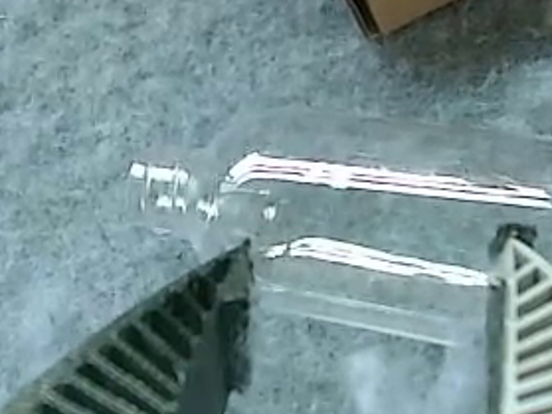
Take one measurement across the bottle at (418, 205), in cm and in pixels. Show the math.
True size ≈ 4.6 cm
Opposite edges: (401, 336), (430, 126)
Apparent size = √((430 - 401)² + (336 - 126)²) = 212 px
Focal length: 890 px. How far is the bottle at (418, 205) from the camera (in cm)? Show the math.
Distance = focal length × true size / apparent size = 890 × 4.6 / 212 = 19.3 cm
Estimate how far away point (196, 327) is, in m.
0.117
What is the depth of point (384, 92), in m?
0.206
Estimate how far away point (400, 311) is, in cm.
19.0
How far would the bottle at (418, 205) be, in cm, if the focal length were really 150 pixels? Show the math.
Distance = focal length × true size / apparent size = 150 × 4.6 / 212 = 3.3 cm
